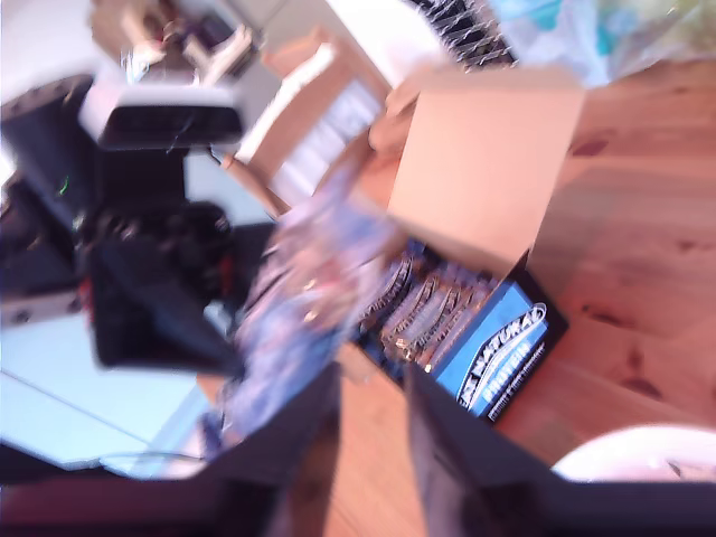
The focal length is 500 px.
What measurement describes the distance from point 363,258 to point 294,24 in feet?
8.702

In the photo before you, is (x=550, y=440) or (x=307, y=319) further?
(x=550, y=440)

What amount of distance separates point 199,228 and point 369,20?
3.000 feet

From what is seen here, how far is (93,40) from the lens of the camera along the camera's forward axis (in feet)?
8.267

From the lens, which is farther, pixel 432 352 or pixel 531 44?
pixel 531 44

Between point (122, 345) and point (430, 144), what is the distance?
1.307 ft

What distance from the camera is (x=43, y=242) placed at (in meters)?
0.293

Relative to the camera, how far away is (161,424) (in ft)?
8.617

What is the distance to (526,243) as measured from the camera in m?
0.403

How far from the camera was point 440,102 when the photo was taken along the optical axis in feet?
1.750

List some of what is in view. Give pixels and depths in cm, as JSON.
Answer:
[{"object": "blurry snackbar", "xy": [308, 303], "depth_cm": 16.3}]

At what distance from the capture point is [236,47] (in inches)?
94.92

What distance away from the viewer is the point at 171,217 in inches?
10.32

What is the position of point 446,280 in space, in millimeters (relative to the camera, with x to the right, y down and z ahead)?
(91, 10, 566)

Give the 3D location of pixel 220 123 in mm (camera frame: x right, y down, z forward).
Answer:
(-74, -75, 259)

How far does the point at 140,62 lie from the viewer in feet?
8.088

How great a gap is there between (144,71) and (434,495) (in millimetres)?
2784

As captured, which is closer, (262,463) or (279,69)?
(262,463)
